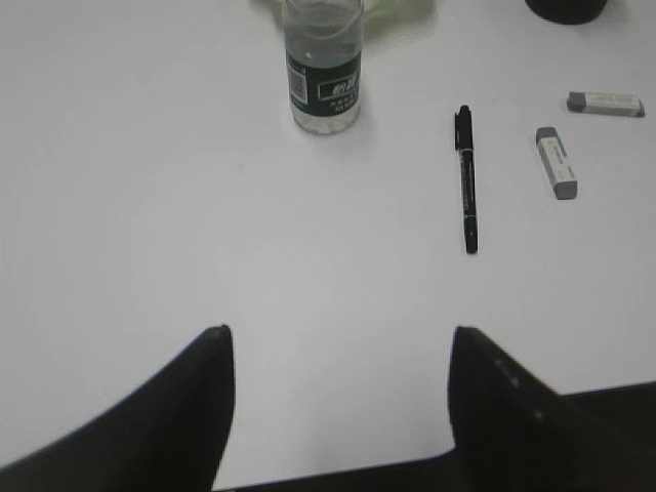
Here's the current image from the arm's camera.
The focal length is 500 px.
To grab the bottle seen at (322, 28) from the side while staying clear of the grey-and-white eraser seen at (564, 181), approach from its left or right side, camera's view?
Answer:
left
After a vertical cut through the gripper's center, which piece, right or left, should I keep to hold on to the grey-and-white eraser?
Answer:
right
